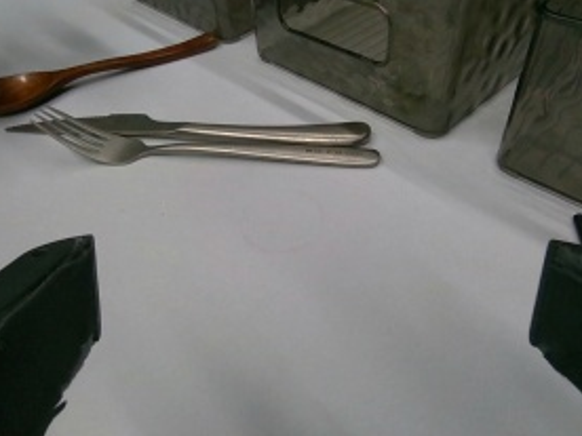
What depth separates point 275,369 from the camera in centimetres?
16.6

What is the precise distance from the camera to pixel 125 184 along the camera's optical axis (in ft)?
0.801

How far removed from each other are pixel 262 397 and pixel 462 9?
0.176 meters

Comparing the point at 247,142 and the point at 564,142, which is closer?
the point at 564,142

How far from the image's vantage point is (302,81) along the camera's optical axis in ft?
0.968

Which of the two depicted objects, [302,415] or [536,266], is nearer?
[302,415]

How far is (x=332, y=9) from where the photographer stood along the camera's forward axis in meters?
0.301

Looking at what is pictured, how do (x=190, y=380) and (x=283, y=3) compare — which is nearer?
(x=190, y=380)

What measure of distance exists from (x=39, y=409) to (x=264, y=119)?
0.225m

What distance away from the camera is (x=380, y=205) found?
0.708ft

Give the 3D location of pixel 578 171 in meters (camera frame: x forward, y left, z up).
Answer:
(0.198, -0.121, 0.020)

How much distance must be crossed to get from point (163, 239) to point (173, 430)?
90mm

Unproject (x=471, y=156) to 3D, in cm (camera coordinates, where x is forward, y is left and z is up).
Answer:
(23.2, -8.9, 3.0)

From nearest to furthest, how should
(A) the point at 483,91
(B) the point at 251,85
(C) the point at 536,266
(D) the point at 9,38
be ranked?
(C) the point at 536,266 → (A) the point at 483,91 → (B) the point at 251,85 → (D) the point at 9,38

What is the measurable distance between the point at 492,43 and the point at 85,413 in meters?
0.244

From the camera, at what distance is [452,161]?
23.1 cm

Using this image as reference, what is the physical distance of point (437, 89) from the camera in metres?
0.227

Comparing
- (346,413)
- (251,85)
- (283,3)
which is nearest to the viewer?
(346,413)

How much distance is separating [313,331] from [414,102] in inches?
5.22

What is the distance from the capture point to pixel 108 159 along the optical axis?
256mm

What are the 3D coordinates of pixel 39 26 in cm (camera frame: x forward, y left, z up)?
(40.2, 22.9, 17.5)

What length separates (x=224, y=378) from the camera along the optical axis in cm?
16.5
